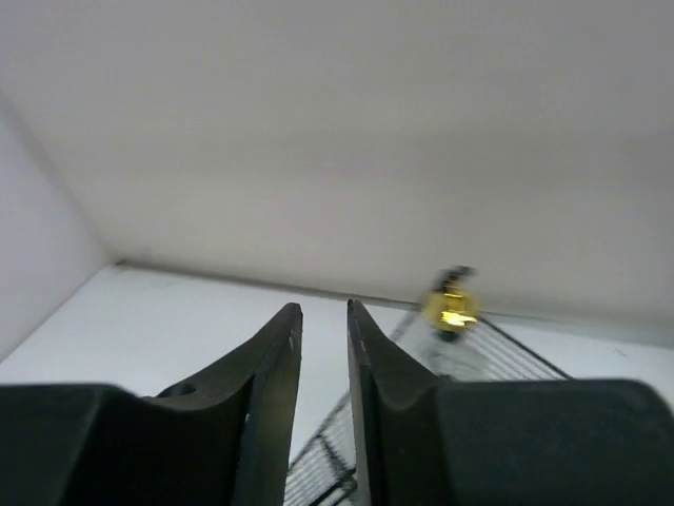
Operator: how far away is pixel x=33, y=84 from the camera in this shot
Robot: 0.672 metres
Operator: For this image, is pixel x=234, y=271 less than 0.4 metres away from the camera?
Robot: No
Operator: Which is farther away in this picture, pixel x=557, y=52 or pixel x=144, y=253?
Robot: Pixel x=144, y=253
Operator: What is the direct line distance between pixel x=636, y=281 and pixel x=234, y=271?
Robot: 0.653 metres
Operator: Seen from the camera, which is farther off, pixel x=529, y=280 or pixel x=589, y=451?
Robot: Pixel x=529, y=280
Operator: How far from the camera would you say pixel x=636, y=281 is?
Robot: 0.545 metres
